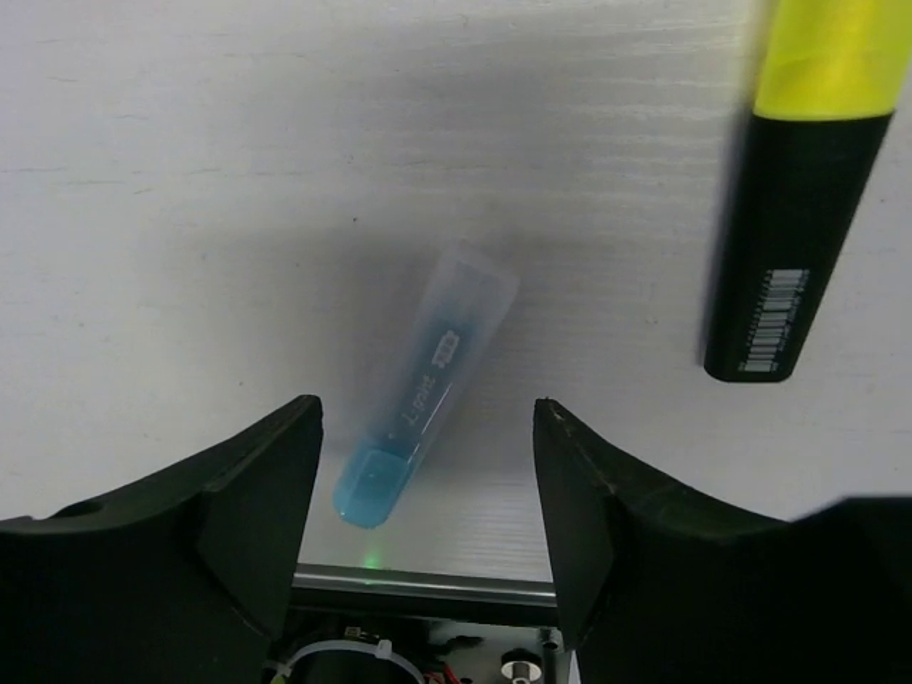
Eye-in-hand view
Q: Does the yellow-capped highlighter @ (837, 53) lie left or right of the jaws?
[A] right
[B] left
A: A
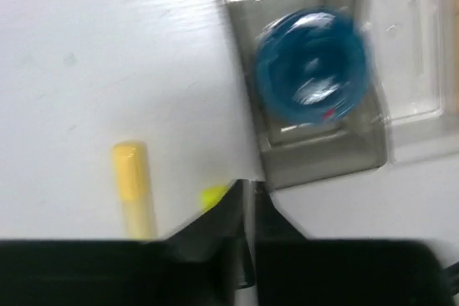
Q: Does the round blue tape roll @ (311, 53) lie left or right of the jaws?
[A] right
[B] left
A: A
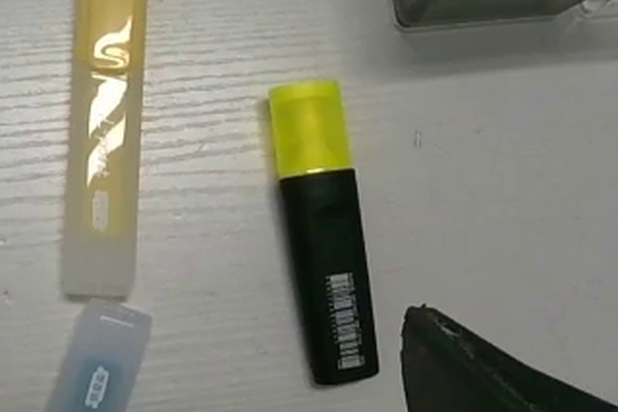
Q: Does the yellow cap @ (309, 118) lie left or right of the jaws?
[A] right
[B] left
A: A
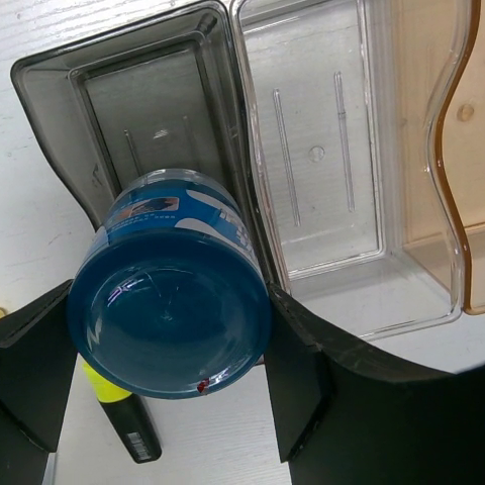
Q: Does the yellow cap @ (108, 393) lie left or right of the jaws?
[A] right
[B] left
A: B
